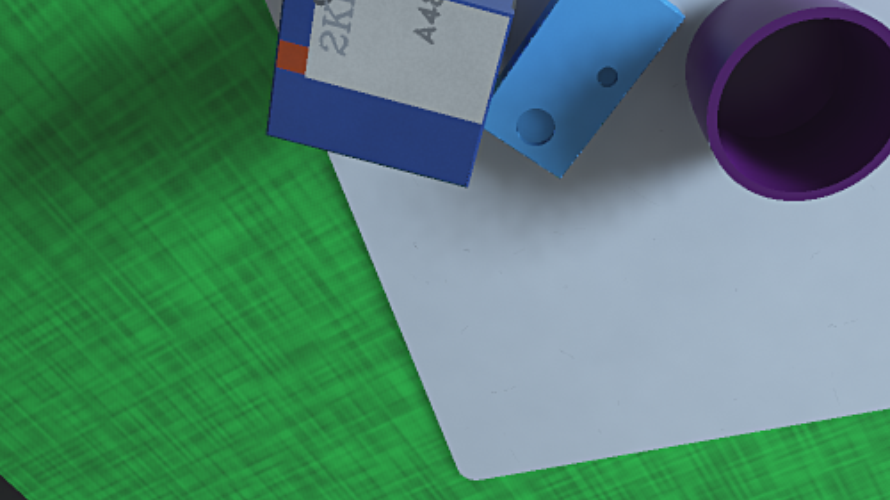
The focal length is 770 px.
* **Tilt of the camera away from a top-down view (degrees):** 29
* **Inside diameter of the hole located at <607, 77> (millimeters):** 9
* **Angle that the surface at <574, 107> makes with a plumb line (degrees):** 90
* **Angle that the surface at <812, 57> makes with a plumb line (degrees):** 90
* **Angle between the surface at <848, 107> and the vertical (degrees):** 3
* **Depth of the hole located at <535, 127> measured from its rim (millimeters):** 4
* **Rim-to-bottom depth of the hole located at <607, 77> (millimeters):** 4
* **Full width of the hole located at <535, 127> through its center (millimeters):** 17
